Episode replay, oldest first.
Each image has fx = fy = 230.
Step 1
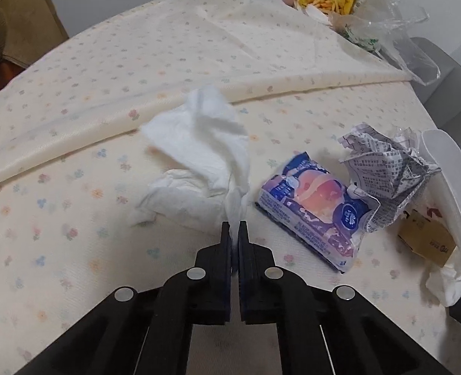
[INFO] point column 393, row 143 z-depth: 11.6 cm
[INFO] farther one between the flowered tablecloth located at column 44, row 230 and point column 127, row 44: Point column 127, row 44
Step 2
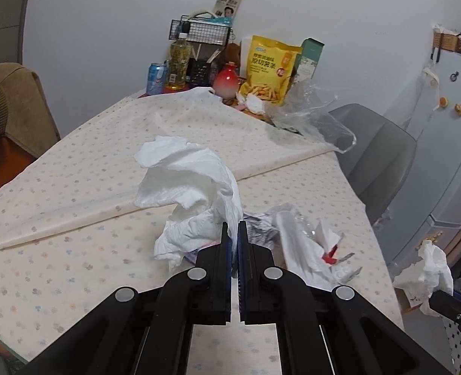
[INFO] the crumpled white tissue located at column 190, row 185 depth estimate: 14.4 cm
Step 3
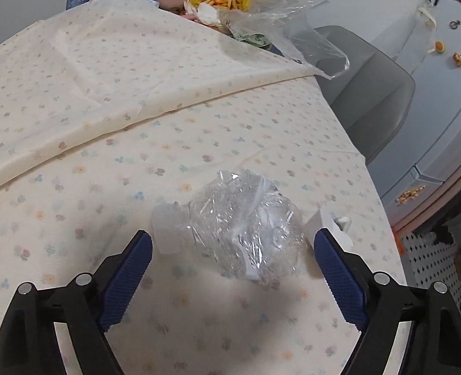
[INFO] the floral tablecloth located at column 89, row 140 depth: 16.7 cm
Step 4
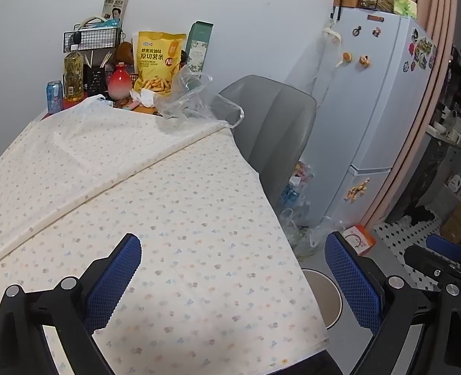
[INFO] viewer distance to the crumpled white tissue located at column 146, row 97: 79.6 cm
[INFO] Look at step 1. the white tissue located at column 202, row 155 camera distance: 14.2 cm
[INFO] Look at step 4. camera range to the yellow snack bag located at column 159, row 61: 78.5 cm
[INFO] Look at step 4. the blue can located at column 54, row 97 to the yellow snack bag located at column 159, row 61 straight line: 43.1 cm
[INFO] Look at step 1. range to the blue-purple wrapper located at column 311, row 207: 13.0 cm
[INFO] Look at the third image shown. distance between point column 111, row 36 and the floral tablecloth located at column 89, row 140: 26.0 cm
